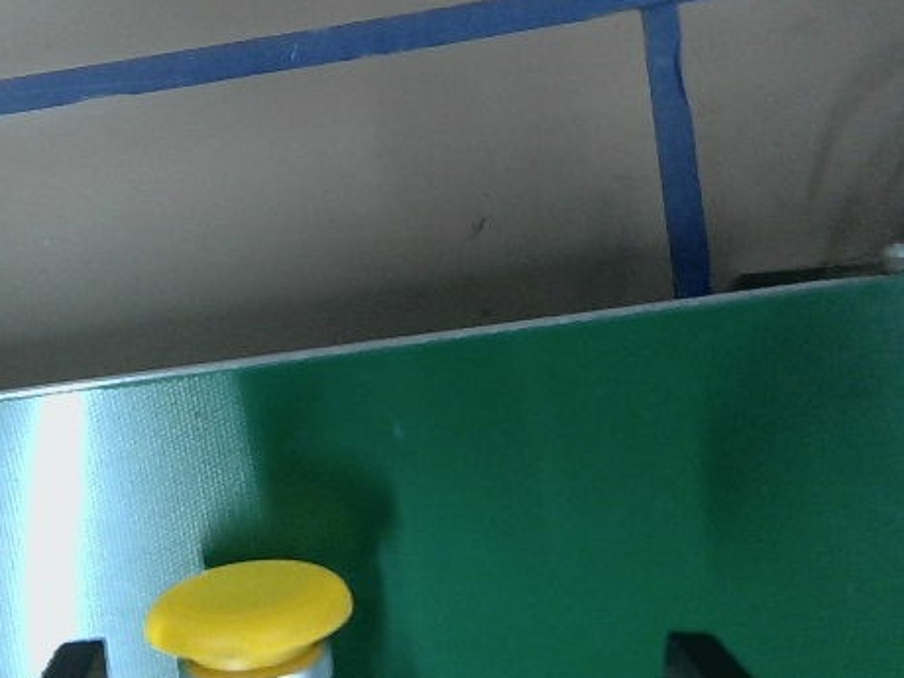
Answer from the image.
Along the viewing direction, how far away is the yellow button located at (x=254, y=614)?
Approximately 16.7 centimetres
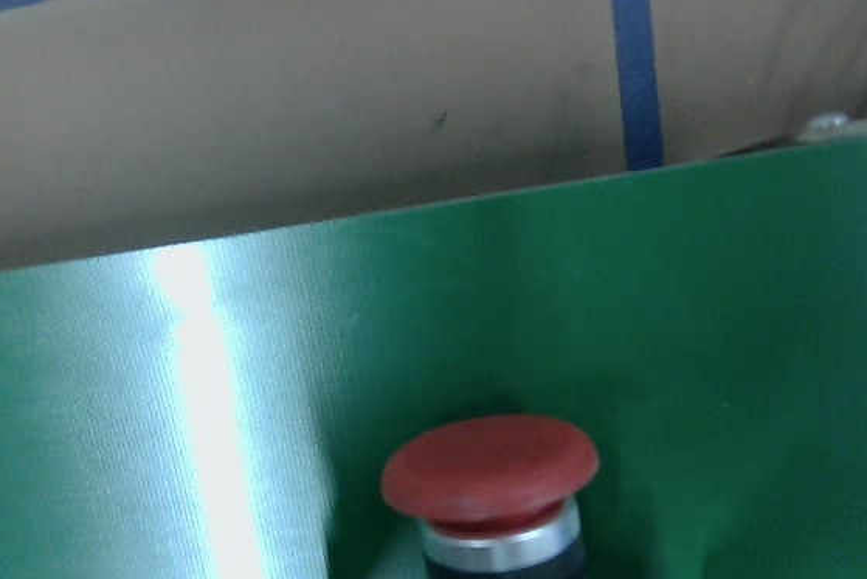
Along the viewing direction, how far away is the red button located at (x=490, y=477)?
Approximately 12.5 centimetres
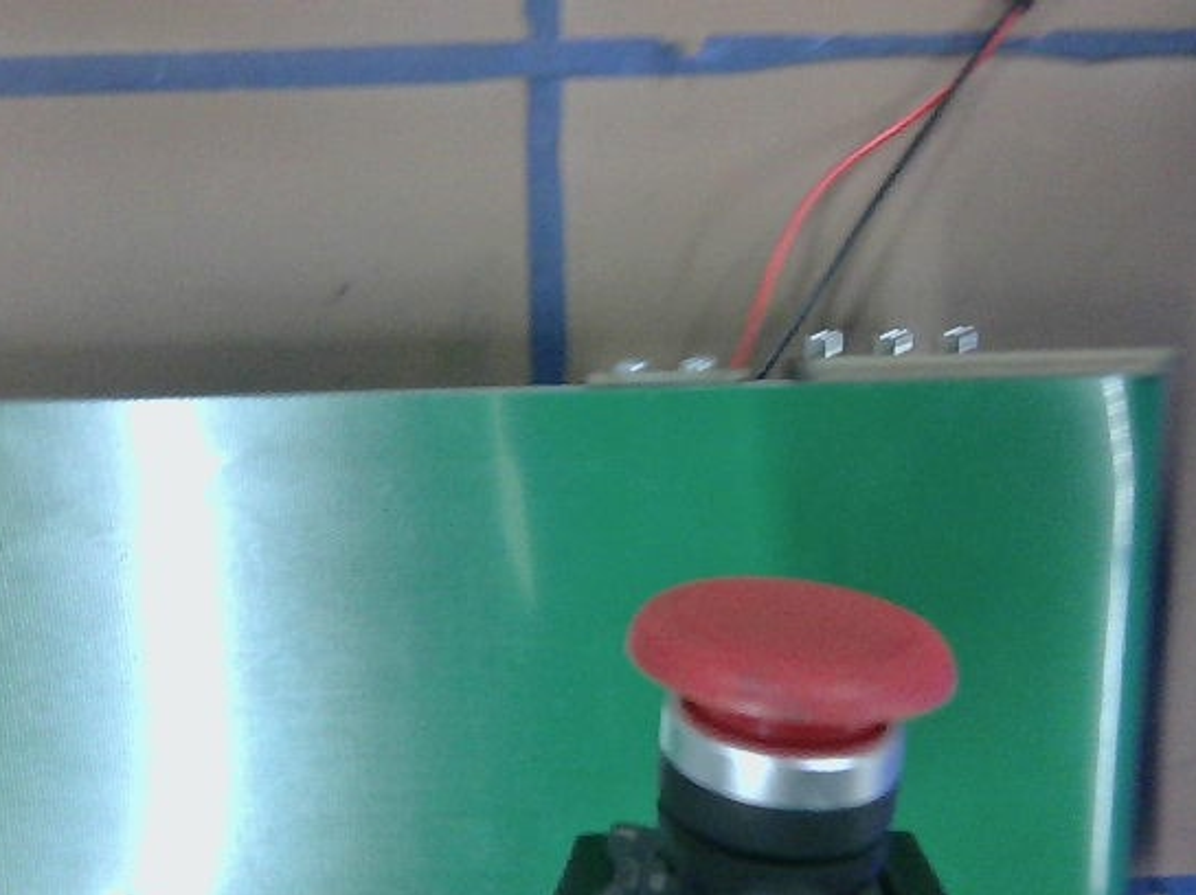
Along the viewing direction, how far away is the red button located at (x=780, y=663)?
Approximately 13.1 centimetres
